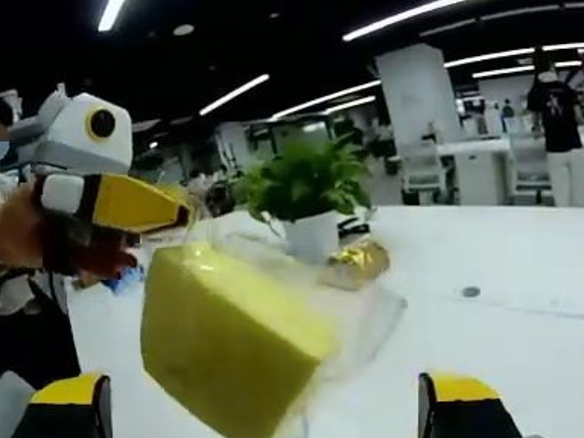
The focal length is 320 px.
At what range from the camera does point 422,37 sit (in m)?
4.49

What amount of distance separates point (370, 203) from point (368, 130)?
4.70 m

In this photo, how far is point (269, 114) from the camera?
5293mm

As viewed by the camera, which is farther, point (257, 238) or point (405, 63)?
point (405, 63)

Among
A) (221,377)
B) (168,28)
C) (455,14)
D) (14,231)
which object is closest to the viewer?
(221,377)

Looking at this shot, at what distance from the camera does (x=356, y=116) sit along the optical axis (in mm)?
5217

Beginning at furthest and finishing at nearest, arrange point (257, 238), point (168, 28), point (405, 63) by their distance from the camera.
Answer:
point (405, 63) → point (168, 28) → point (257, 238)

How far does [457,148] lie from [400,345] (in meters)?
2.94

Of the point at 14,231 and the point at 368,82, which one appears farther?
the point at 368,82

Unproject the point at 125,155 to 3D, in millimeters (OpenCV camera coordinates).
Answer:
(-130, -52, 227)

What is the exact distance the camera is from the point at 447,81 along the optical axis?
460.9 centimetres

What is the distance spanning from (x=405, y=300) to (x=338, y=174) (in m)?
0.37

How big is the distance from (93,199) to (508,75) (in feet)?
20.62

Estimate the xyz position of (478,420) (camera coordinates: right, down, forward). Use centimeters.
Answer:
(5.2, 5.3, 6.3)

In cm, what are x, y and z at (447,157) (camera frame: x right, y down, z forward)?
(163.6, -65.6, 305.0)

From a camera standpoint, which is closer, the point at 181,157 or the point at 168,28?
the point at 168,28

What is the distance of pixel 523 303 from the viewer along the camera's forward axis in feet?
1.38

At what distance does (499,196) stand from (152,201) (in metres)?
3.31

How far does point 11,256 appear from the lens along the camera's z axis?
0.19 m

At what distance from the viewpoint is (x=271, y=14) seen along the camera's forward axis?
3.21 m

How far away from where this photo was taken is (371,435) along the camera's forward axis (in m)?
0.28

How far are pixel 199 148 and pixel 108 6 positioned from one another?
3.49 meters

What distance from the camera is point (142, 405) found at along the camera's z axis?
1.290ft
